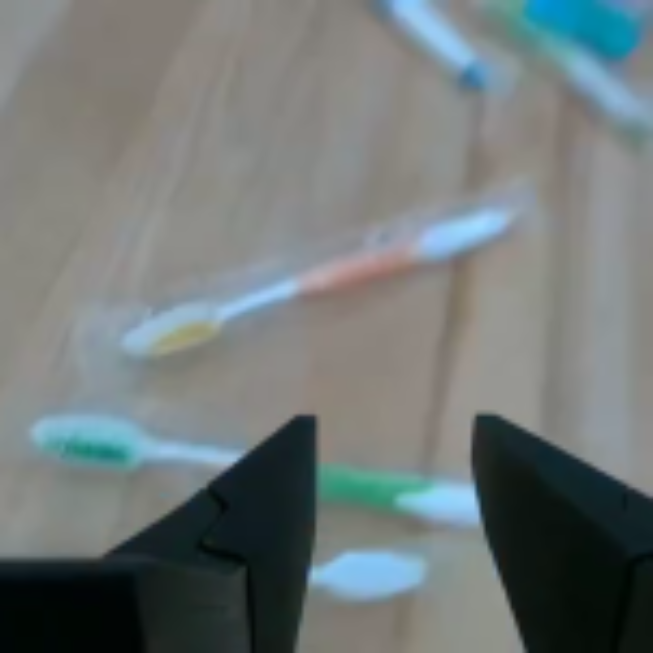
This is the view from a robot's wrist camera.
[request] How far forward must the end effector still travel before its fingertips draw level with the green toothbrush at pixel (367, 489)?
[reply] About 7.2 cm.
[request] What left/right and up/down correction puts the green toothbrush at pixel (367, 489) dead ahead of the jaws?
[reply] Left by 0.1 cm, down by 6.2 cm.
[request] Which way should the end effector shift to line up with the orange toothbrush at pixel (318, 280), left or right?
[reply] Left.
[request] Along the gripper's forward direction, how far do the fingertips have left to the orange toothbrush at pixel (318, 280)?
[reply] About 11.9 cm.
